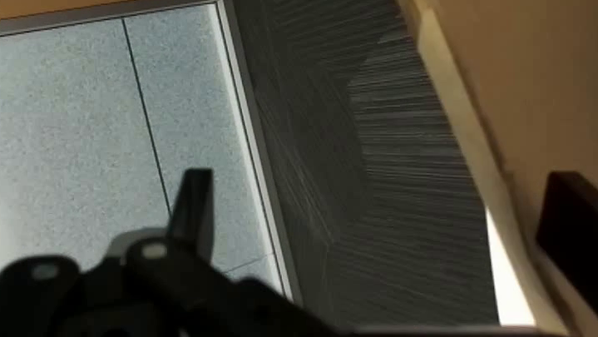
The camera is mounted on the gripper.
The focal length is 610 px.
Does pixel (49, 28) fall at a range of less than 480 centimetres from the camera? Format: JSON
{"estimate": true}

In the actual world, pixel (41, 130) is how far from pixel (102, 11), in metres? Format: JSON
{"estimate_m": 0.473}

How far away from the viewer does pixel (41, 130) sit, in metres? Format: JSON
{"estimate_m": 2.050}

